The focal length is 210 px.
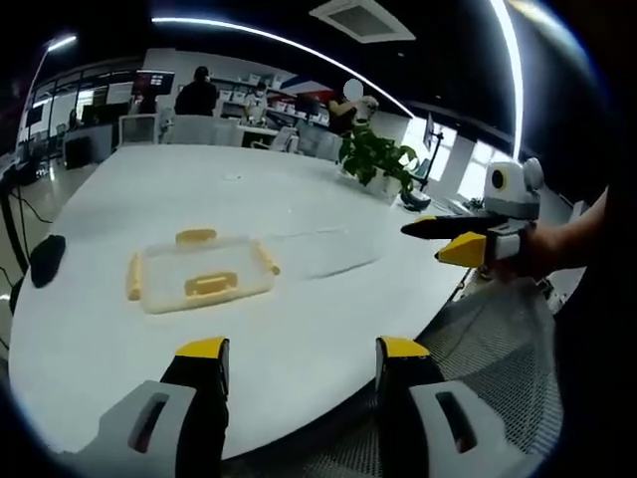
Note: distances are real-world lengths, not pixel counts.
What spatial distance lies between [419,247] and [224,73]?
5.39 metres

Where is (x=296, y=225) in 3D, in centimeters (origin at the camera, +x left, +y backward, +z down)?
(3.2, -43.3, -3.1)

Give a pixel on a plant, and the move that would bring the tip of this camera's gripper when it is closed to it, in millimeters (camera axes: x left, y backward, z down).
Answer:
(378, 159), offset (-279, -670, -385)

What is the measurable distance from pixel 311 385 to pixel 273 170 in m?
0.74

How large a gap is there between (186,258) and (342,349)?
23.1cm

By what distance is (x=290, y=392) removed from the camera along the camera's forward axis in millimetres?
152

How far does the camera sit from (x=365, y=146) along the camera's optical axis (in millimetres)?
787

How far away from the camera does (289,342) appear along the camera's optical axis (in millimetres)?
201

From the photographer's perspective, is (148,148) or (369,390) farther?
(148,148)

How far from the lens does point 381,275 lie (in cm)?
36.4

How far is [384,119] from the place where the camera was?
5457 millimetres

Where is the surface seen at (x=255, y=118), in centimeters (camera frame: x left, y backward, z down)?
(115.4, -367.5, -250.8)

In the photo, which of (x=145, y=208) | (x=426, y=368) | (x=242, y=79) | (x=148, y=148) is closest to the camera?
(x=426, y=368)

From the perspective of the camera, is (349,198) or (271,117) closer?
(349,198)

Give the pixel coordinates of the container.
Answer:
(202, 274)

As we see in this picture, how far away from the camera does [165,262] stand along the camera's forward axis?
0.758 feet

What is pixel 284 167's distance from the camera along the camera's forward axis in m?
0.88

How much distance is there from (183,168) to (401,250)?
68.2 cm

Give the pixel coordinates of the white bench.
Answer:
(119, 339)

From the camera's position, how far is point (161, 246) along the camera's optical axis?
252 mm
